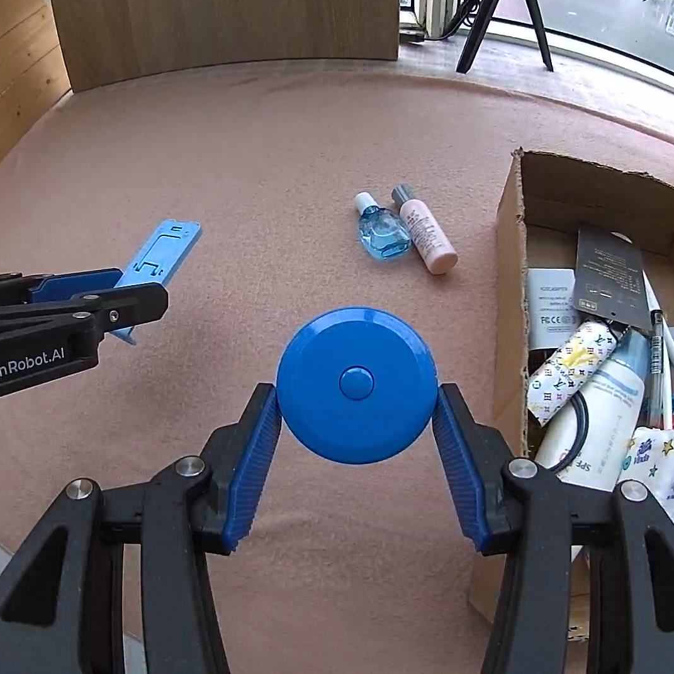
Q: Please compute the straight-line distance between the pink bottle near [432, 240] and the round blue tape measure near [354, 377].
A: Close to 14.8 cm.
Q: The round blue tape measure near [354, 377]: how wide?
A: Somewhere near 4.6 cm.
Q: what depth is the cardboard box near [550, 192] at
A: 23.5 cm or so.
Q: What's the z-distance of the round blue tape measure near [354, 377] from the camera?
A: The round blue tape measure near [354, 377] sits about 10.7 cm away.
Q: Guess how far the pink bottle near [432, 240] is from the lens.
A: About 23.6 cm.
